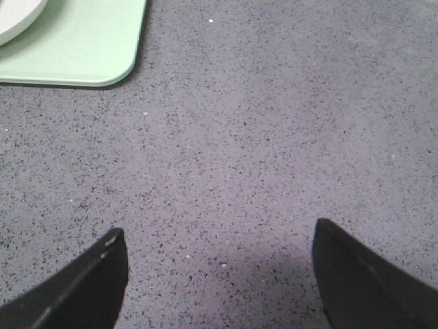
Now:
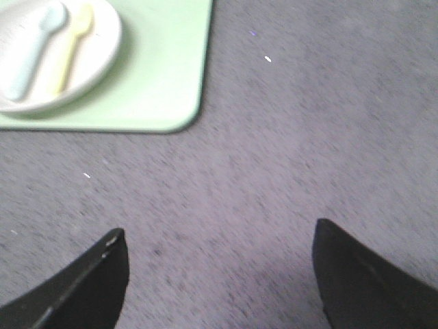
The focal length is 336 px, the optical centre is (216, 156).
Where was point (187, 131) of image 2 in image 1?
[122, 87]
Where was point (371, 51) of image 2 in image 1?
[310, 19]
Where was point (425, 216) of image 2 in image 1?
[352, 171]
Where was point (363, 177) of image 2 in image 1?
[296, 135]
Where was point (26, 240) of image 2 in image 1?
out of view
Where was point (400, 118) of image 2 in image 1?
[334, 81]
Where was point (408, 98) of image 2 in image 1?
[342, 64]
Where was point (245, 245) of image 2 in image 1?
[178, 199]
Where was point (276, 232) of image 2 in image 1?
[211, 186]
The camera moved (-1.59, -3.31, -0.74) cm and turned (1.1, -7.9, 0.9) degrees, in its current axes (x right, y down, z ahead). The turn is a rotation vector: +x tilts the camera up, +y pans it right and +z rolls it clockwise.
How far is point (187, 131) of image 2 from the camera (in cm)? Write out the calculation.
Same point in image 1: (122, 87)
Lens distortion: small
Corrected for the turn = (122, 87) rotated by (-1.1, 7.9, -0.9) degrees = (170, 97)
Parallax in y = 97 - 131 = -34 px
Pixels from centre = 97 - 156 = -59 px
Depth = (focal length * move down - pixels from centre * move ahead) / parallax = (336 * (-3.31) - (-59) * (-0.74)) / (-34) = (-1112.16 - 43.66) / (-34) = -1155.82 / (-34) = 34.0 cm
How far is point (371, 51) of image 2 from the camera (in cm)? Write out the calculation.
Same point in image 1: (310, 19)
Lens distortion: small
Corrected for the turn = (310, 19) rotated by (-1.1, 7.9, -0.9) degrees = (359, 18)
Parallax in y = 18 - 51 = -33 px
Pixels from centre = 18 - 156 = -138 px
Depth = (focal length * move down - pixels from centre * move ahead) / parallax = (336 * (-3.31) - (-138) * (-0.74)) / (-33) = (-1112.16 - 102.12) / (-33) = -1214.28 / (-33) = 36.8 cm
